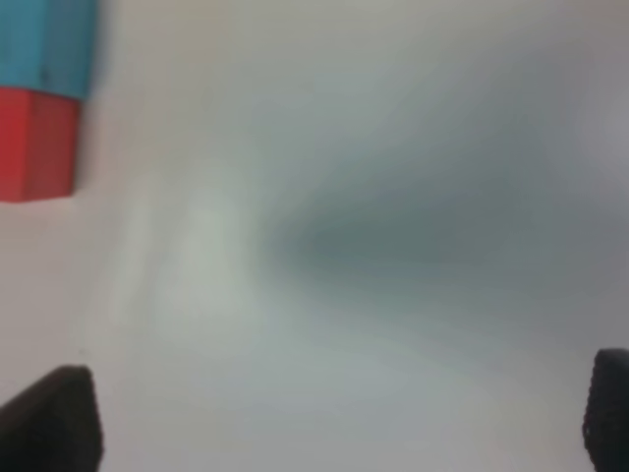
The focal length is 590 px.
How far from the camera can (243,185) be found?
236mm

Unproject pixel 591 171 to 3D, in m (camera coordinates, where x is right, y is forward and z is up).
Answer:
(0.105, 0.226, 0.026)

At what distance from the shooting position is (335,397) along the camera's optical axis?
24.2 cm

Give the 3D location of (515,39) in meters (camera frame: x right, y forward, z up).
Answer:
(0.076, 0.223, 0.074)

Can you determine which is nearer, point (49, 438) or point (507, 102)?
point (49, 438)

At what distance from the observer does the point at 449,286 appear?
23.4 centimetres

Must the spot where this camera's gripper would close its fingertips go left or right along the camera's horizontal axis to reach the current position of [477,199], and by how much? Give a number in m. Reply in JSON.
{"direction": "right", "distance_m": 0.059}

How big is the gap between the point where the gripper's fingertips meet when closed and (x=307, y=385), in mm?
126

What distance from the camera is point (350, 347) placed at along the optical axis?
0.240 meters

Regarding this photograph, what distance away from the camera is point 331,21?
0.743 ft

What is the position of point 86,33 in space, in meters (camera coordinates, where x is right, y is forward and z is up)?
(-0.086, 0.229, 0.079)

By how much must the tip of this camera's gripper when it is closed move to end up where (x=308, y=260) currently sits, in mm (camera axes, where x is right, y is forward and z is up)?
(-6, 117, 23)

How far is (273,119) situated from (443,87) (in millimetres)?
66

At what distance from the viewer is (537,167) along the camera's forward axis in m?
0.227

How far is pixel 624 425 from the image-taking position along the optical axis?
106mm

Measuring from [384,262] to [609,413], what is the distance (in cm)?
13.0

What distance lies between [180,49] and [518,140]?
0.135 m

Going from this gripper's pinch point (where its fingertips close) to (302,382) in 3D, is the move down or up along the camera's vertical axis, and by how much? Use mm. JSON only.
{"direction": "down", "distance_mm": 27}

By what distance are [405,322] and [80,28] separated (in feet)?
0.550

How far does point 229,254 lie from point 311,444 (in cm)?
8.5

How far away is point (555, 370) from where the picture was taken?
0.771 feet

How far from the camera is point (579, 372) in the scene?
0.769 ft

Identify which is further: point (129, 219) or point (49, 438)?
point (129, 219)

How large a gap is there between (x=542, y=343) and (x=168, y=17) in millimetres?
193

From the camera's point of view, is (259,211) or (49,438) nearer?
(49,438)
